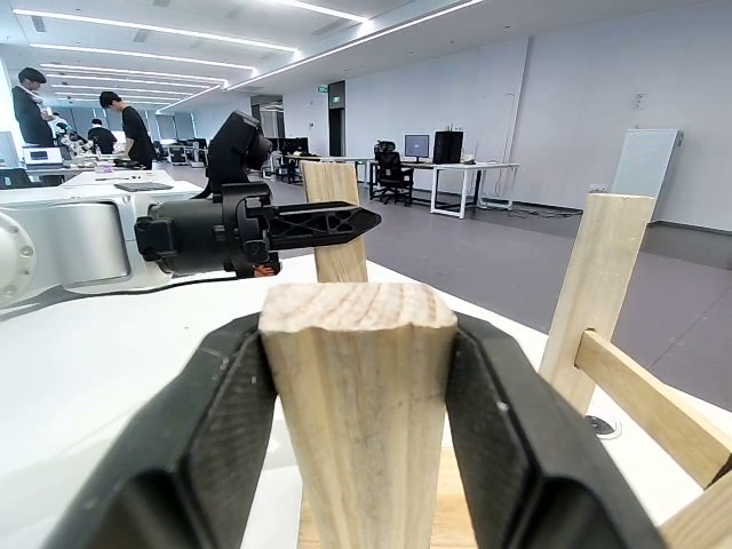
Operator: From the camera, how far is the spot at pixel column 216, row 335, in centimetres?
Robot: That's 7.9 cm.
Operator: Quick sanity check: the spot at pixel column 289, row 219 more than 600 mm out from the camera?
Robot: No
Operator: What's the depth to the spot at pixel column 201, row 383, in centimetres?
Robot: Roughly 6.5 cm.
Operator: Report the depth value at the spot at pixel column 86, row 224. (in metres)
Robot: It's about 0.230 m away.
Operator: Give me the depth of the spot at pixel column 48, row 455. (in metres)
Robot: Around 0.294 m.
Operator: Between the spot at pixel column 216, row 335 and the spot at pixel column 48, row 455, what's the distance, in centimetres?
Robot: Somewhere around 34.6 cm.
